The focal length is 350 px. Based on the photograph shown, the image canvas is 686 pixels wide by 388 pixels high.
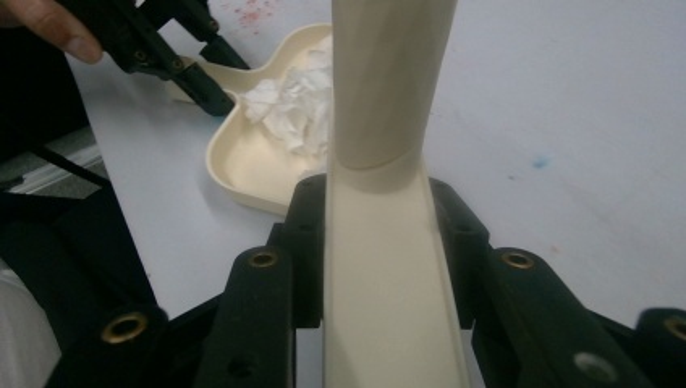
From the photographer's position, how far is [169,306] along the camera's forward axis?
0.181 m

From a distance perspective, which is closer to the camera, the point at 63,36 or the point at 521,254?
the point at 521,254

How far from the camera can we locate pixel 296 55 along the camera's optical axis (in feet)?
0.934

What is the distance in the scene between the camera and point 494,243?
0.188 metres

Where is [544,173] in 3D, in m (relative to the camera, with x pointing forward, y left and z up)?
(0.211, -0.122, 0.012)

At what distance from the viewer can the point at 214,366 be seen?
48mm

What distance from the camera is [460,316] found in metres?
0.079

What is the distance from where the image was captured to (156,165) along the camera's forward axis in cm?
23.9

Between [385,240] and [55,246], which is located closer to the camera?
[385,240]

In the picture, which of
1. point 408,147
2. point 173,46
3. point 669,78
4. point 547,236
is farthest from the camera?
point 173,46

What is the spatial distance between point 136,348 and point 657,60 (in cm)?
36.2

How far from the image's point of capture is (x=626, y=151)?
216mm

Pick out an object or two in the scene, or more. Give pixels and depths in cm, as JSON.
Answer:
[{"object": "dustpan", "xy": [243, 162], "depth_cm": 23.0}]

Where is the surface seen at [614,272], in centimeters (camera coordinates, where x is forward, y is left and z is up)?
(17.4, -13.6, -3.9)

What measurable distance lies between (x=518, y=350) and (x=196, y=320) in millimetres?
57

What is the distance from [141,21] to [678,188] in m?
0.325

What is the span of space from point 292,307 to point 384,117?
0.158ft

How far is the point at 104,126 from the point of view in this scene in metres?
0.266
